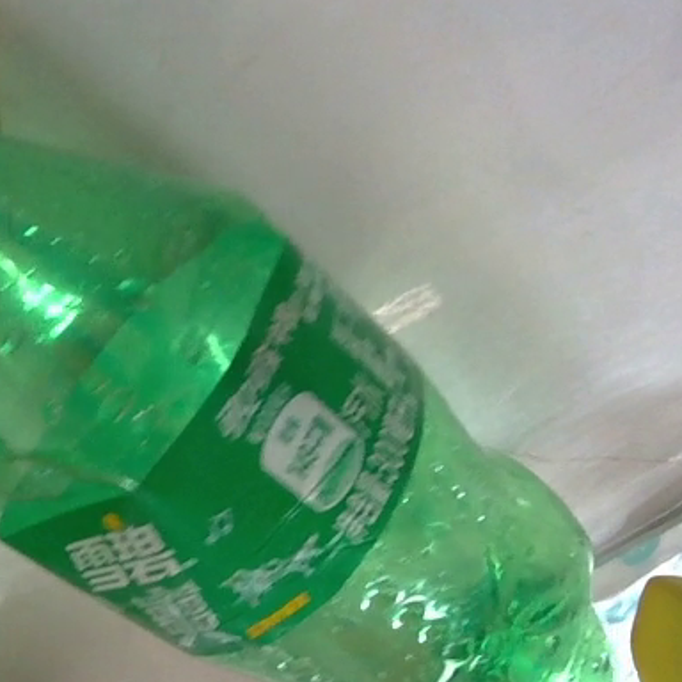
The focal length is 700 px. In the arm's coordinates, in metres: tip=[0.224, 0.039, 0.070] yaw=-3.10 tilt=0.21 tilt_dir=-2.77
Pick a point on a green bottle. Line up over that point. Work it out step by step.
Green bottle: pixel (228, 466)
Spot straight below the gripper: (296, 608)
Offset right in the image: about -0.009 m
Offset up in the image: about 0.024 m
Image right, in the arm's axes = (cos(yaw), sin(yaw)) = (cos(-3.10), sin(-3.10)) = (-0.999, -0.042)
Image up, in the arm's axes = (-sin(yaw), cos(yaw)) = (0.042, -0.999)
Move = offset right * image right + offset up * image up = -0.009 * (-0.999, -0.042) + 0.024 * (0.042, -0.999) = (0.010, -0.024) m
Goal = tip + move = (0.224, 0.039) + (0.010, -0.024) = (0.234, 0.015) m
Length of the move = sqrt(0.010^2 + (-0.024)^2) = 0.026 m
Lined up before moving (within 0.02 m)? 0.026 >= 0.02, so no
